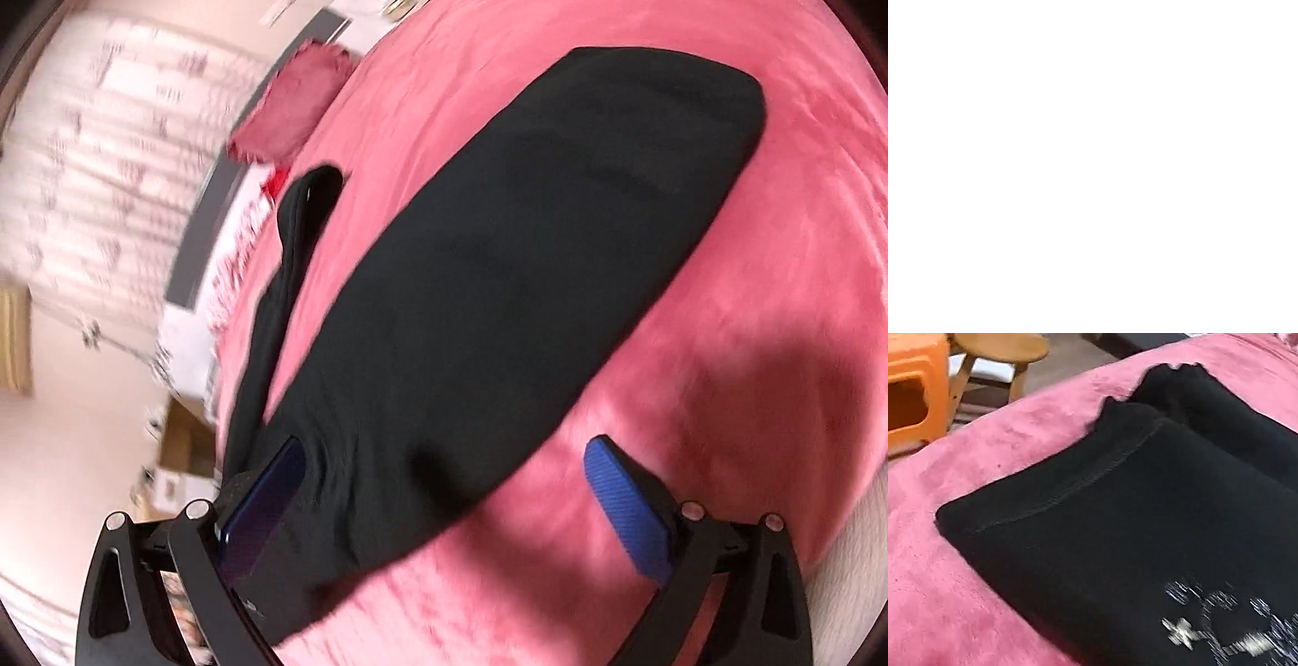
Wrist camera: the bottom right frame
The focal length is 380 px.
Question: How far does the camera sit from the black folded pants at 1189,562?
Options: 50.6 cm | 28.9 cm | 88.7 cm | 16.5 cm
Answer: 16.5 cm

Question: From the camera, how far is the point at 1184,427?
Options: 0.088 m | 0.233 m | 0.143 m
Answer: 0.233 m

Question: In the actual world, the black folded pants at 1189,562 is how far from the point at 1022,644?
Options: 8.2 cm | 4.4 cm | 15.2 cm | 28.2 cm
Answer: 8.2 cm

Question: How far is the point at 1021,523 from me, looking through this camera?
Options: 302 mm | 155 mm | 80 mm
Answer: 155 mm

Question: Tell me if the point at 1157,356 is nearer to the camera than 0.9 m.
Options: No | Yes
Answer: Yes

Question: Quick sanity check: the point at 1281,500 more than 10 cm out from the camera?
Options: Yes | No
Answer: Yes

